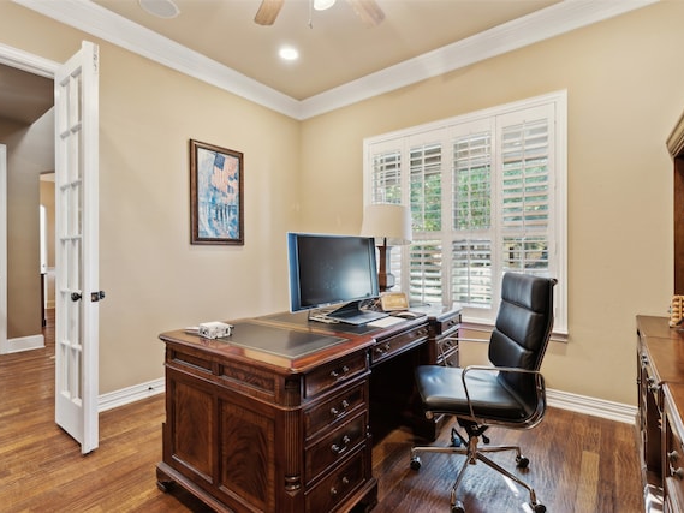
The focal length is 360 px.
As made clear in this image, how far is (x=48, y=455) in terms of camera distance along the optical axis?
2.15m

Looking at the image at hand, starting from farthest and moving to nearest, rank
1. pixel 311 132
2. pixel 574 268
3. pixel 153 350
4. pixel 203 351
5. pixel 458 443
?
1. pixel 311 132
2. pixel 153 350
3. pixel 574 268
4. pixel 458 443
5. pixel 203 351

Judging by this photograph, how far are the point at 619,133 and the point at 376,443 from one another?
267 centimetres

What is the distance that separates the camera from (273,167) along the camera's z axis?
4.10 metres

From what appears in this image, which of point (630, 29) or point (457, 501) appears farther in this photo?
point (630, 29)

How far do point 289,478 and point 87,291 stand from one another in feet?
5.56

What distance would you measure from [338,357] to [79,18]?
303cm

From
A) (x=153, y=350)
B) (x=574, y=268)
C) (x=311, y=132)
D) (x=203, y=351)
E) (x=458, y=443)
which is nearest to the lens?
(x=203, y=351)

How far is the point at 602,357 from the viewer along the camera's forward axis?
2.51m

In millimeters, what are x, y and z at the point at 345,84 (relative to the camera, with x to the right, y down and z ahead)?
(43, -1841, 3819)

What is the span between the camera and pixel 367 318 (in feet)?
7.13

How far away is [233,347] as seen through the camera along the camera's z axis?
156 centimetres

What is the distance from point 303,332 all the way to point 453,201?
1.98 meters

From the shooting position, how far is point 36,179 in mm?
4697

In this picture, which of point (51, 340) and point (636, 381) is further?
point (51, 340)

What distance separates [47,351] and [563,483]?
5455 millimetres

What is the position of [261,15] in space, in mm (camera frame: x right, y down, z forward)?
(-472, -1424, 2117)

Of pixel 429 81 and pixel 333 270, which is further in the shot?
pixel 429 81

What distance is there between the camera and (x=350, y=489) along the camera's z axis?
5.22 ft

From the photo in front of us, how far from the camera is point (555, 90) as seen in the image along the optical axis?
2666 mm

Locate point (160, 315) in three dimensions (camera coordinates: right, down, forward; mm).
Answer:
(-1564, 509, 3128)

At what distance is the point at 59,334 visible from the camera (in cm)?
246

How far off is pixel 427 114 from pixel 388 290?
171cm
